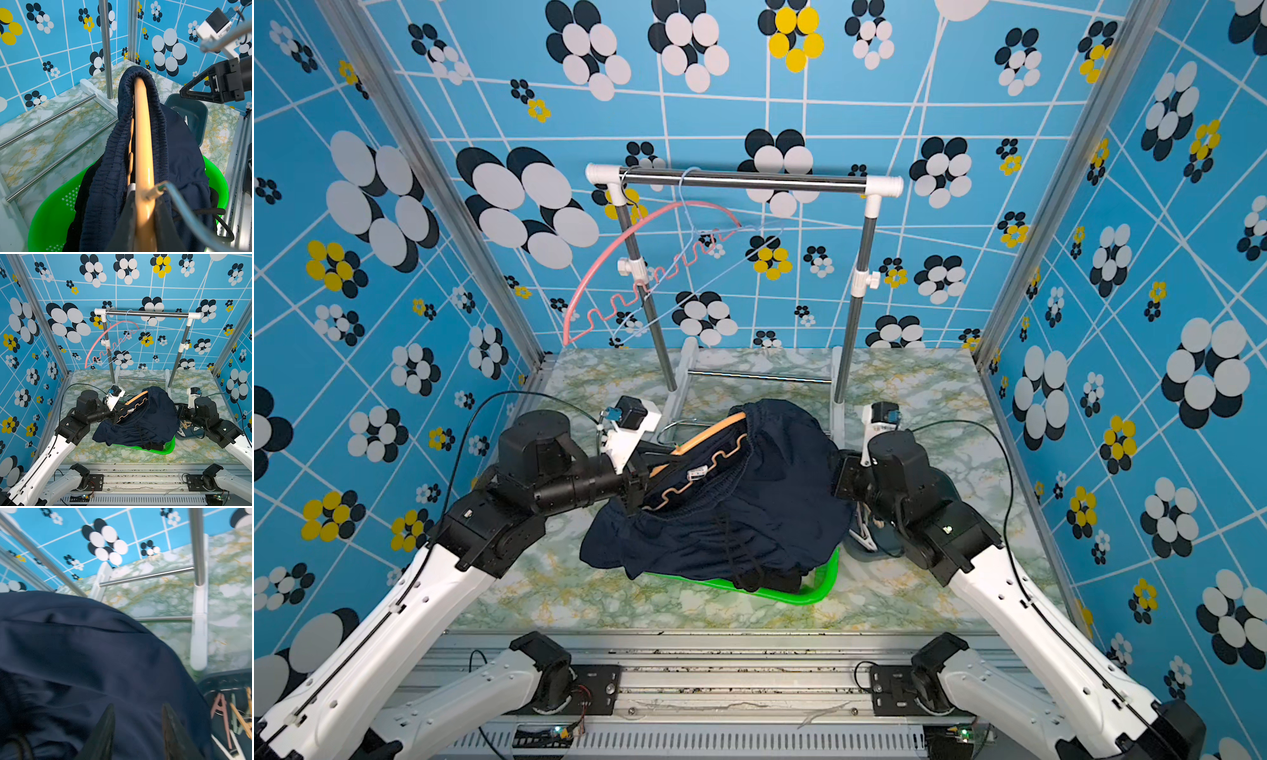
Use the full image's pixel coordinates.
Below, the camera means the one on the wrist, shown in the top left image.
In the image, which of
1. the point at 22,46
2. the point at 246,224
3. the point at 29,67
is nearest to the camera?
the point at 246,224

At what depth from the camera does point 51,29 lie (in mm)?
514

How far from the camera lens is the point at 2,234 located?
12.75 inches

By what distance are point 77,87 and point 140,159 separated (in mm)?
679

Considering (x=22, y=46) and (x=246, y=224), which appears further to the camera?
(x=22, y=46)

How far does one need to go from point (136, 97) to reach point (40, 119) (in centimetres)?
55.0

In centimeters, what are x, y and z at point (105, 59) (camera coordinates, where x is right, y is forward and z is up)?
(-6.0, 44.5, 19.7)

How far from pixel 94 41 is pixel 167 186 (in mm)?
732

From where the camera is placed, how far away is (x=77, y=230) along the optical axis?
1.098ft

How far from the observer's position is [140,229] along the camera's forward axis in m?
0.075

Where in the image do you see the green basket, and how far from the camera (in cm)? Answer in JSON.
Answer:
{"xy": [52, 213], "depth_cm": 30.9}

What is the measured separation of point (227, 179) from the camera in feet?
1.389

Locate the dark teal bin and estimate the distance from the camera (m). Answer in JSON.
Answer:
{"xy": [195, 109], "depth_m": 0.567}

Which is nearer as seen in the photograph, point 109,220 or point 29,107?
point 109,220

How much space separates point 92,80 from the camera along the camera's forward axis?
2.412 feet

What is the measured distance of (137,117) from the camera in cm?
11.1

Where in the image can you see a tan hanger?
(142, 130)

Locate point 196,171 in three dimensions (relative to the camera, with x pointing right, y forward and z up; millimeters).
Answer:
(149, 284, -87)

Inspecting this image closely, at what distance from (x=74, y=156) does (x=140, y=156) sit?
42.7 centimetres

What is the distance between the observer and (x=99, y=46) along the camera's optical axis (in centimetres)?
69.8
